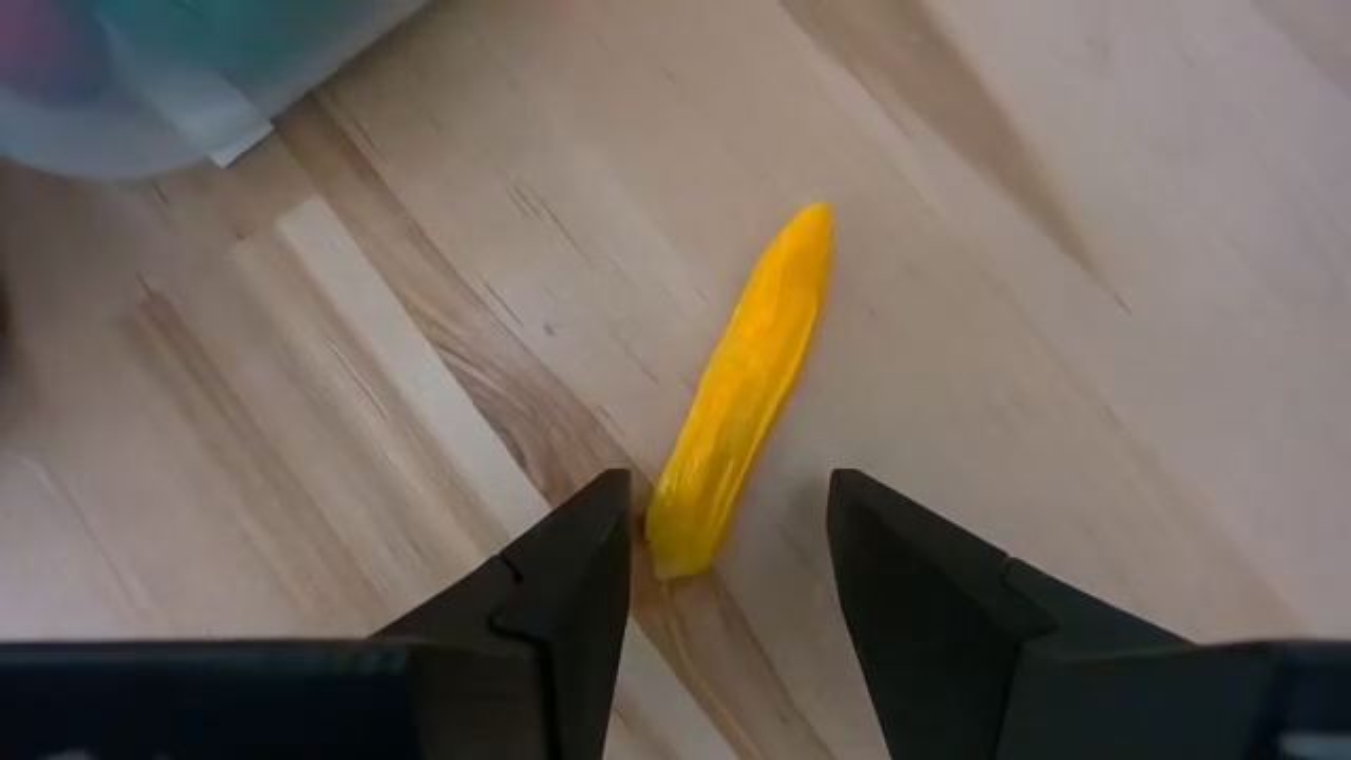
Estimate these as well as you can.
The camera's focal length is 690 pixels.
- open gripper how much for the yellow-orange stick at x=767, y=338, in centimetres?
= 1.3
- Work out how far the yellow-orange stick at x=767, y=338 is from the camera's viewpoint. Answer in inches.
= 4.4
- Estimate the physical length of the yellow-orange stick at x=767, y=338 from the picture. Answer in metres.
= 0.068
